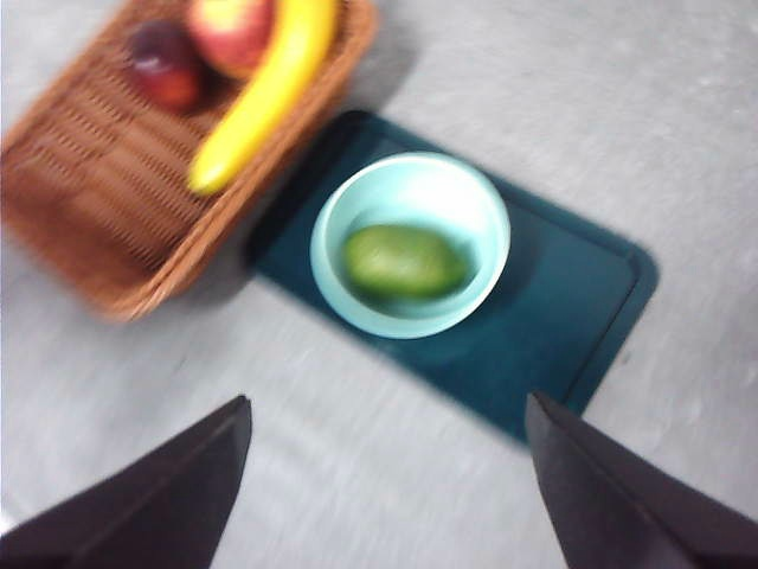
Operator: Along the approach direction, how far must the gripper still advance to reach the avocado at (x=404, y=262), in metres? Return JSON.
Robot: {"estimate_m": 0.210}
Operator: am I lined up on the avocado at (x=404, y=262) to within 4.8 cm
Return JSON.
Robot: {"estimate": true}
